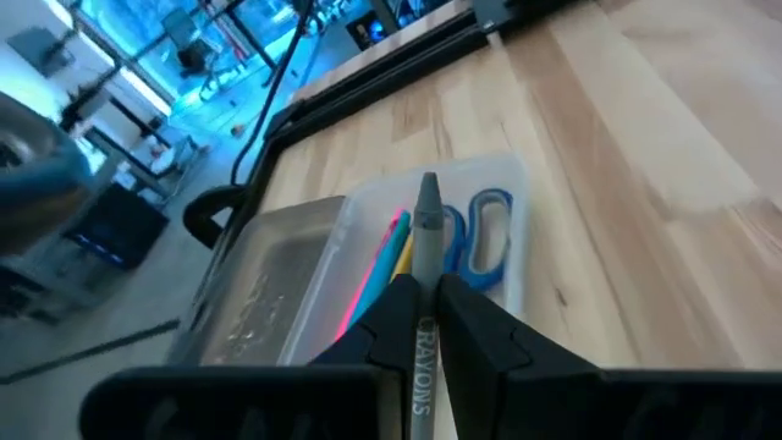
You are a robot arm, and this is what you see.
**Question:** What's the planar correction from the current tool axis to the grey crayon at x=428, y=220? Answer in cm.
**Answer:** 0.2 cm to the left, 2.3 cm up.

